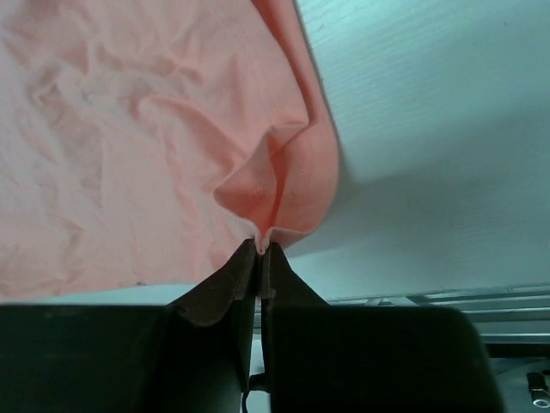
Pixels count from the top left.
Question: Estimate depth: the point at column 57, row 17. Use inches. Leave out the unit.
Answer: 7.5

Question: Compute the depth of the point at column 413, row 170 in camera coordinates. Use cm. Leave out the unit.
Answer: 17.4

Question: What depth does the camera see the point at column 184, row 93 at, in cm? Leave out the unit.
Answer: 18.8

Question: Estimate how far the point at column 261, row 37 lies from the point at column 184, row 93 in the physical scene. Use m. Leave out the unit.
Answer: 0.057

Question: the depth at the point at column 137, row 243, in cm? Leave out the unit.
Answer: 27.9

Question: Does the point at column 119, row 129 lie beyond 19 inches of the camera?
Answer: No

